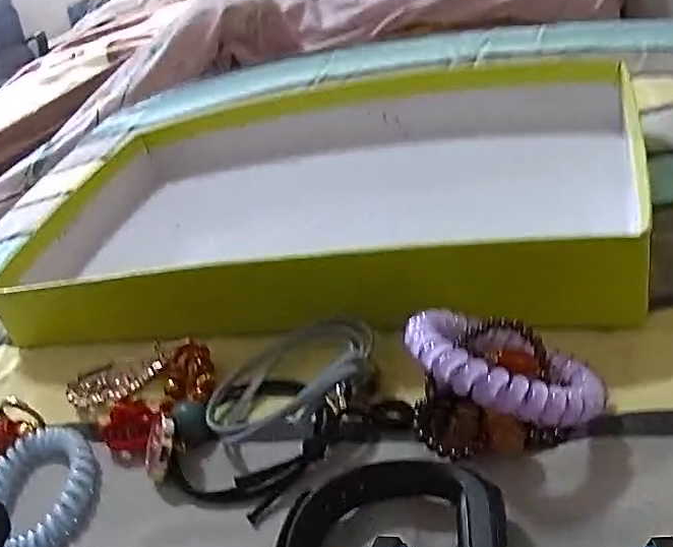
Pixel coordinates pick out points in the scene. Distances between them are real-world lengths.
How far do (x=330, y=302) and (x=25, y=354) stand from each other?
0.550ft

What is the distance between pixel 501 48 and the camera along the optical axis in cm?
40.3

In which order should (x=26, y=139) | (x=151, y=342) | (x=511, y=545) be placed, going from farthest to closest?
(x=26, y=139)
(x=151, y=342)
(x=511, y=545)

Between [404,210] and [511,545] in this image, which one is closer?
[511,545]

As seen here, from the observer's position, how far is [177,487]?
0.18 m

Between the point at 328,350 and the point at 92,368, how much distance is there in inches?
4.26

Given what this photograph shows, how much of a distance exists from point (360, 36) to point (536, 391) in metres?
0.93

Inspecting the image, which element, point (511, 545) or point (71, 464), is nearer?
point (511, 545)

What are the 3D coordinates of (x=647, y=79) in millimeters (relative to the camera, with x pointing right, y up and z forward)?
(167, 118, 316)

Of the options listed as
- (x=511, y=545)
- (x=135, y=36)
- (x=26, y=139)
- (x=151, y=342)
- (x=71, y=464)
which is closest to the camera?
(x=511, y=545)

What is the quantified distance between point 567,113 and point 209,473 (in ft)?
0.73

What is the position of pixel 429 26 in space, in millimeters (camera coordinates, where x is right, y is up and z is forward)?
(130, 417, 993)

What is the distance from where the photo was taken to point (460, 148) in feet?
0.95

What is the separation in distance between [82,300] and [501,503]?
0.18 m

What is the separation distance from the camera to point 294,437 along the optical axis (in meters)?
0.18

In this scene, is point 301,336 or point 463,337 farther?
point 301,336

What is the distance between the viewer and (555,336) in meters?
0.18

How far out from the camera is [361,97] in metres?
0.32

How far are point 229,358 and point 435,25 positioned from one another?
91.4cm

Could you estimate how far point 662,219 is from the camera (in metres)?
0.21

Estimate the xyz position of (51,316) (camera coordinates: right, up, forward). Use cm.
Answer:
(-12.4, -1.2, 25.0)

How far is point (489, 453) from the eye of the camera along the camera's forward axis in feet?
0.50

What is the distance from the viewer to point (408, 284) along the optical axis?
184 millimetres
